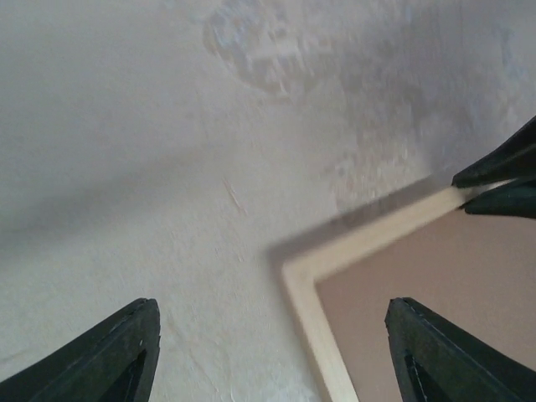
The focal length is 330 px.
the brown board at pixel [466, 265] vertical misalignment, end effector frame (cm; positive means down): 7.6
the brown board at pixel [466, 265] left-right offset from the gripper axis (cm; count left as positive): -14.4
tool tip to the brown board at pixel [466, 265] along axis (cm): 12.8
